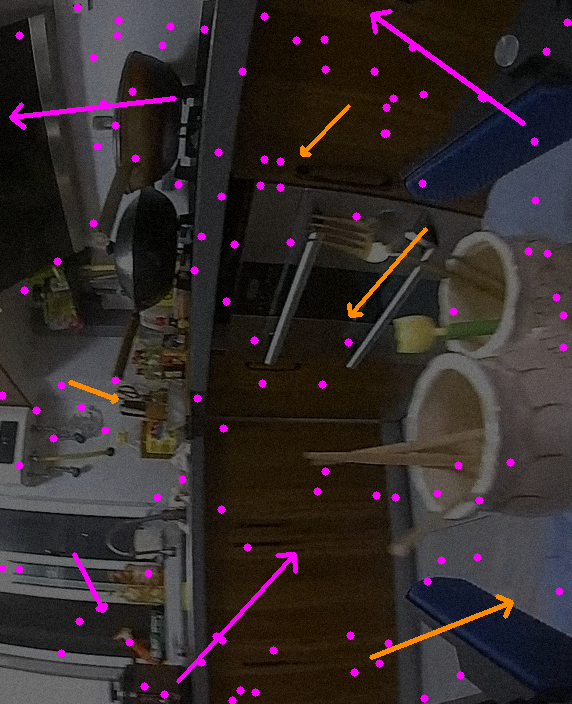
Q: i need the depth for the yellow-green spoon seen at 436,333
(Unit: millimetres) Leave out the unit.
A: 292
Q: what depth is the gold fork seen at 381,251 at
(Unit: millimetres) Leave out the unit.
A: 313
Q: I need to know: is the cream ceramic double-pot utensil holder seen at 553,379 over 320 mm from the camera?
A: no
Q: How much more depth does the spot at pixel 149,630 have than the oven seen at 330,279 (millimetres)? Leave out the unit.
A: 857
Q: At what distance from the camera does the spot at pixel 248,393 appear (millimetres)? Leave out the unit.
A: 1425
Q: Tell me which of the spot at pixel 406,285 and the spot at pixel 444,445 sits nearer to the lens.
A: spot at pixel 444,445
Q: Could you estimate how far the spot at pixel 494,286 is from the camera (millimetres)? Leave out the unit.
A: 281
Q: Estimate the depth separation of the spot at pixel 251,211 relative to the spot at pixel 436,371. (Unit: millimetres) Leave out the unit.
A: 495
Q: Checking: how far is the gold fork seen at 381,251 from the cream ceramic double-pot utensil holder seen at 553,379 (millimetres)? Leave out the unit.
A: 151
